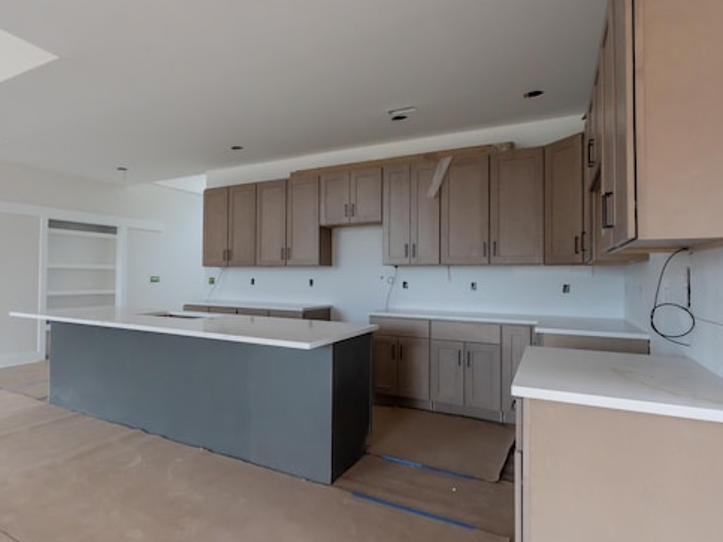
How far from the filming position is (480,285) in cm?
450

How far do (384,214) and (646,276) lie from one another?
2.25 m

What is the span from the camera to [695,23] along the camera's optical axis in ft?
4.46

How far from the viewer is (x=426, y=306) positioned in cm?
471

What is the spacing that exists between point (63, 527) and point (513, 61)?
146 inches

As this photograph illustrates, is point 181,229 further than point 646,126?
Yes

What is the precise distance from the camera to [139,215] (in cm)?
699

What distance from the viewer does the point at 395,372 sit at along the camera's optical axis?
168 inches

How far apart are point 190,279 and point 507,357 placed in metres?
6.07

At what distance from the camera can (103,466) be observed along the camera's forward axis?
2.74 meters

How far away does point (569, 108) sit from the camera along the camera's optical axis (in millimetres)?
3962

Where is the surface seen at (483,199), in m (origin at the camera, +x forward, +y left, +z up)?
(4.18, -1.08, 0.65)

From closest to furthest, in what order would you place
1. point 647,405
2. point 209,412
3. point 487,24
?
point 647,405 < point 487,24 < point 209,412

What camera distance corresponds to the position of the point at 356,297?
16.6ft

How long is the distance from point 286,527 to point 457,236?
2.88m

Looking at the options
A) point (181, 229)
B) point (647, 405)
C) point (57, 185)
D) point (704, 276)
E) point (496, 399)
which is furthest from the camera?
point (181, 229)

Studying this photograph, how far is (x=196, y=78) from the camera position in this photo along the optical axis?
312 cm

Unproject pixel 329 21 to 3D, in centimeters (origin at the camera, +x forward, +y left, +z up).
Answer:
(249, 19, 140)

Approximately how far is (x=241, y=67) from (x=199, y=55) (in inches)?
11.5

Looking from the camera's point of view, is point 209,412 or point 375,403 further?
point 375,403

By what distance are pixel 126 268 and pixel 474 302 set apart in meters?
5.27

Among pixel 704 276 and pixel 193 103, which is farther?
pixel 193 103

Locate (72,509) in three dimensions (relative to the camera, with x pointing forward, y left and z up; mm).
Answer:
(2239, 1508, -1246)
